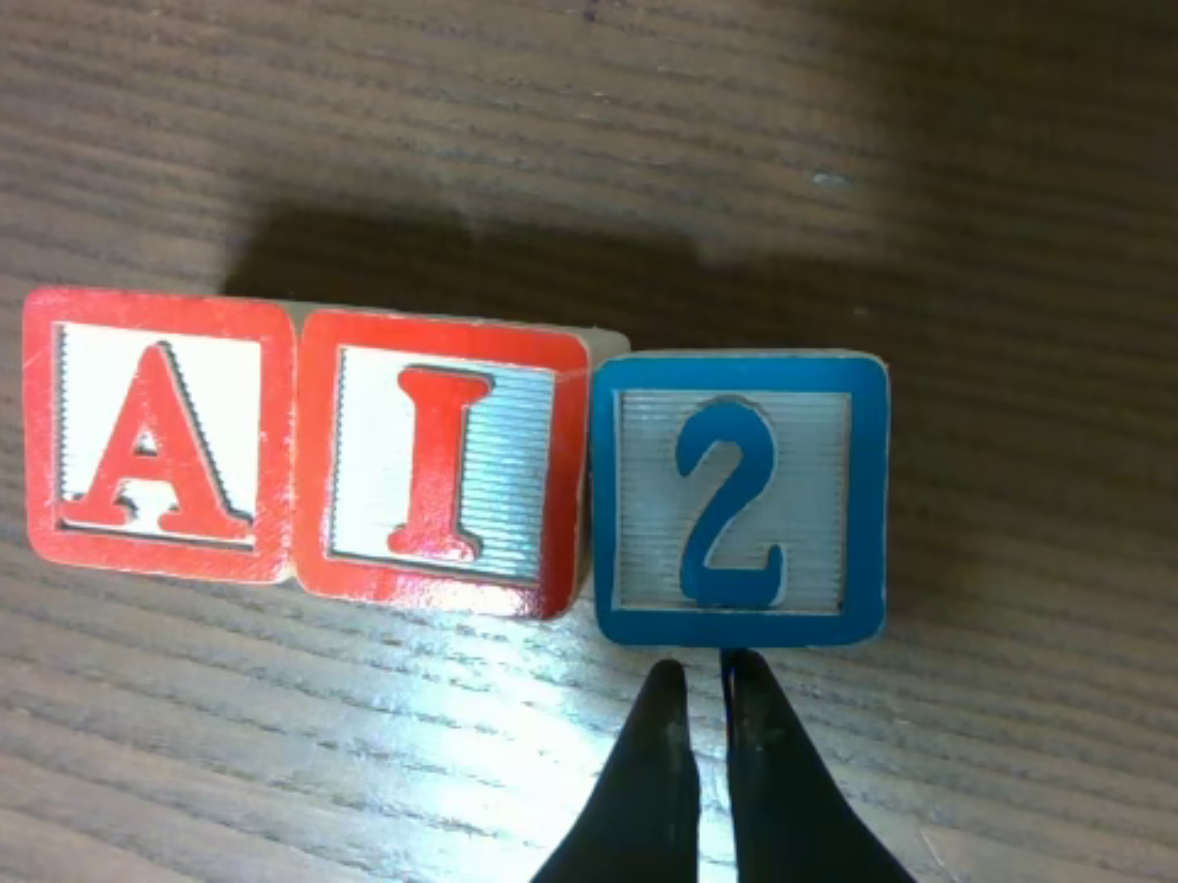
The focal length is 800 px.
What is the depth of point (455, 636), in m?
0.116
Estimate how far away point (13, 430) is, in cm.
11.6
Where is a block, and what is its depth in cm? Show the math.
Location: (153, 369)
Edges: (154, 573), (159, 296)
Size in pixels = sqrt((159 - 154)^2 + (573 - 296)^2) = 277 px
Actual size: about 2.9 cm
Depth = focal length * actual size / size in pixels = 800 * 2.9 / 277 = 8.4 cm
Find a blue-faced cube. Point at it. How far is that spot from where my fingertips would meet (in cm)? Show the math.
Where the fingertips would meet: at (687, 730), depth: about 9.5 cm
Blue-faced cube: at (737, 445), depth: about 8.0 cm
Forward = object depth - fingertip depth = 8.0 - 9.5 = -1.5 cm
Right of the fingertips: about 0.5 cm
Down from the fingertips: about -3.4 cm
Straight-line distance = sqrt(forward^2 + right^2 + down^2) = sqrt((-1.5)^2 + 0.5^2 + (-3.4)^2) = 3.7 cm
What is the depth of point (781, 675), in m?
0.114
